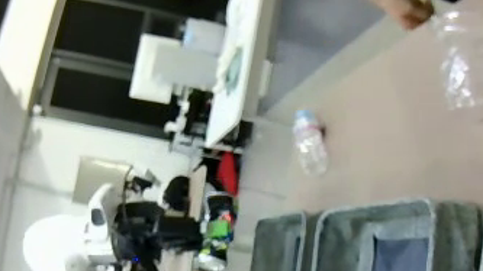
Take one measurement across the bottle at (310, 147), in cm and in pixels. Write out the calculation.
Actual size ≈ 13.9 cm
Edges: (302, 110), (317, 176)
Size in pixels = √((317 − 302)² + (176 − 110)²) = 68 px
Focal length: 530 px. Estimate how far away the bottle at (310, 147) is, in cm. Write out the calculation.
Distance = focal length × actual size / size in pixels = 530 × 13.9 / 68 = 108.3 cm
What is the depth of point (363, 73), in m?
0.91
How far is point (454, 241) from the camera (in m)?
0.51
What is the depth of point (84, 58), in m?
5.70
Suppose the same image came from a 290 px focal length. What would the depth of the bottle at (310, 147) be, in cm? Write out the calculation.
Distance = focal length × actual size / size in pixels = 290 × 13.9 / 68 = 59.3 cm
